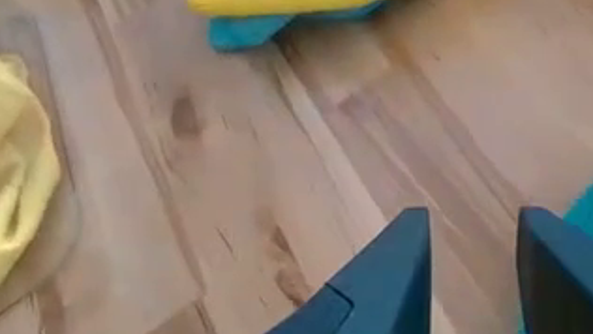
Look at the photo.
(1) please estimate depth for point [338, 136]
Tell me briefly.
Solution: 305 millimetres, roughly.
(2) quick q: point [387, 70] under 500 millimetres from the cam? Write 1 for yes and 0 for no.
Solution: 1
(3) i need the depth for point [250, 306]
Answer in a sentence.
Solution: The depth is 290 millimetres.
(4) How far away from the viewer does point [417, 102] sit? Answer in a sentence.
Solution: It's roughly 289 millimetres from the lens.
